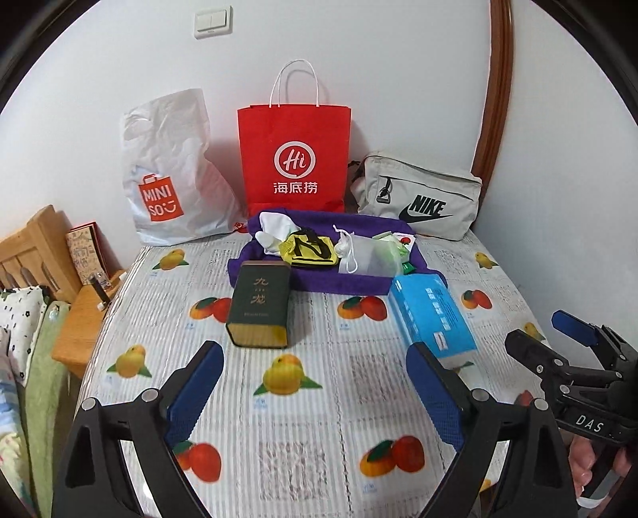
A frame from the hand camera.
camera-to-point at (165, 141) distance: 32.3 centimeters
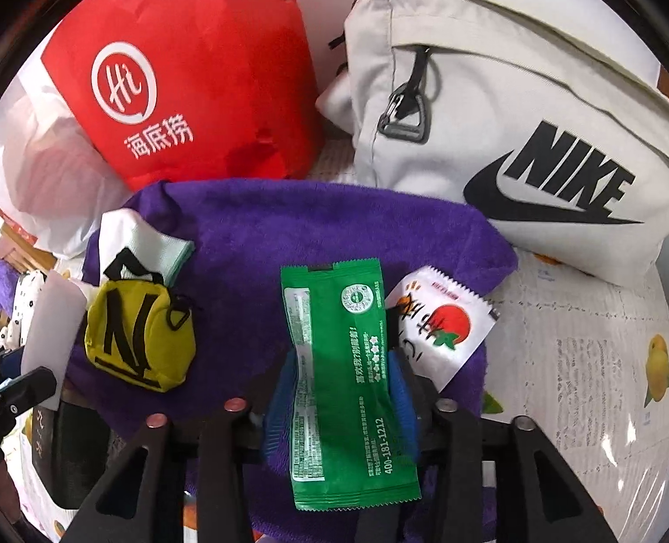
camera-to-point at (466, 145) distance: 12.7 centimeters
